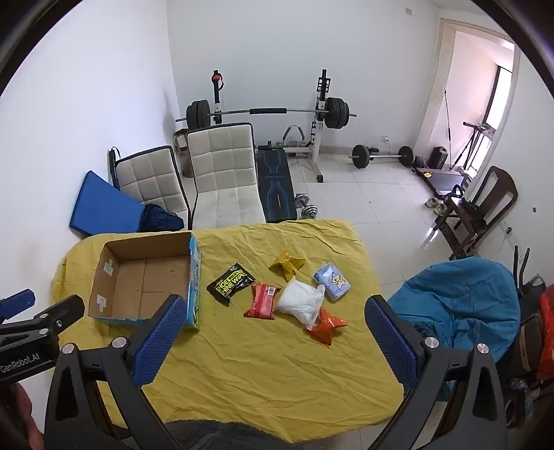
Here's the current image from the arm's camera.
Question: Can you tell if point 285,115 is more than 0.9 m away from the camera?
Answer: Yes

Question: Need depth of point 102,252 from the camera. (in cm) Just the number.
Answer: 53.7

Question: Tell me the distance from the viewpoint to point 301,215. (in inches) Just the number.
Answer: 68.3

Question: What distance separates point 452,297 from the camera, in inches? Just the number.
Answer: 28.0

